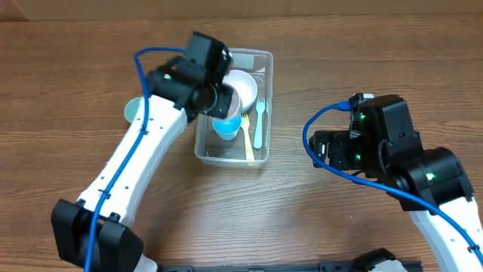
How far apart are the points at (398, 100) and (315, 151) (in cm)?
17.5
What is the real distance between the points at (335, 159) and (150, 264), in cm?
39.4
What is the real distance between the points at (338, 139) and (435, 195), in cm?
19.5
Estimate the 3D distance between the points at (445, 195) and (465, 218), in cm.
3.4
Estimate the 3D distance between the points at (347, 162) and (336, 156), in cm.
2.1
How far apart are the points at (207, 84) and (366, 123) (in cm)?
28.5
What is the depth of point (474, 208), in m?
0.410
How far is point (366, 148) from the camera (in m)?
0.537
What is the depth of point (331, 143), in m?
0.584
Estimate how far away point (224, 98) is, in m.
0.668
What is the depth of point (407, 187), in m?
0.425
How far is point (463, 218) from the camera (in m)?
0.407
